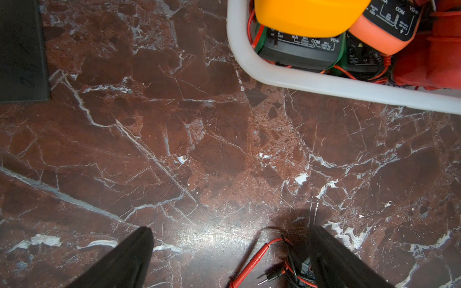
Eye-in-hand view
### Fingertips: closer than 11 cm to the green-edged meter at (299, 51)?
no

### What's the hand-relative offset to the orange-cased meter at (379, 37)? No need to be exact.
15 cm right, 10 cm up, 13 cm forward

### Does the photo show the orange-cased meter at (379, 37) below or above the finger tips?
above

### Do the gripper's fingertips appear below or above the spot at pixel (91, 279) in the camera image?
above

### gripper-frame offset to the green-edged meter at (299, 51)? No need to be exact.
6 cm right, 9 cm up, 9 cm forward

